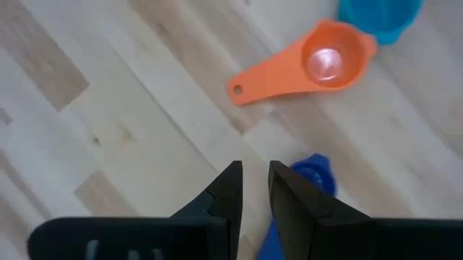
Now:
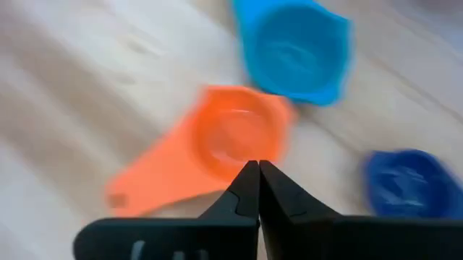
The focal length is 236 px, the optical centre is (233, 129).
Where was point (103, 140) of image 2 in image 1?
[223, 43]
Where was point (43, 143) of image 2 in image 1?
[180, 38]
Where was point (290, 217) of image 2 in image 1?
on the gripper
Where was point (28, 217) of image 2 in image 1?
[167, 87]
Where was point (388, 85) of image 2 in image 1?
[435, 40]
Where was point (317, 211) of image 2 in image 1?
on the gripper
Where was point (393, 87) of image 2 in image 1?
[439, 42]
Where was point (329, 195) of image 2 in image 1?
[373, 108]
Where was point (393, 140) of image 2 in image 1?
[427, 79]
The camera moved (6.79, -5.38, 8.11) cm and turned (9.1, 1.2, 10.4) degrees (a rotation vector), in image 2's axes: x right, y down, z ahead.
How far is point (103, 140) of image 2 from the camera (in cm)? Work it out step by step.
Match in image 1: (223, 43)
Lens distortion: small
Corrected for the turn = (223, 43) rotated by (-9.1, -1.2, -10.4) degrees = (207, 87)
Disparity in x = 207 - 103 = 104 px
Pixels from centre = 207 - 233 = -26 px
Depth = (focal length * move right - pixels from centre * move ahead) / disparity = (236 * 6.79 - (-26) * 8.11) / 104 = (1602.44 - (-210.86)) / 104 = 1813.3 / 104 = 17.4 cm
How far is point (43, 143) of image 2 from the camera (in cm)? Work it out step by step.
Match in image 1: (180, 38)
Lens distortion: small
Corrected for the turn = (180, 38) rotated by (-9.1, -1.2, -10.4) degrees = (166, 89)
Disparity in x = 166 - 43 = 123 px
Pixels from centre = 166 - 233 = -67 px
Depth = (focal length * move right - pixels from centre * move ahead) / disparity = (236 * 6.79 - (-67) * 8.11) / 123 = (1602.44 - (-543.37)) / 123 = 2145.81 / 123 = 17.4 cm
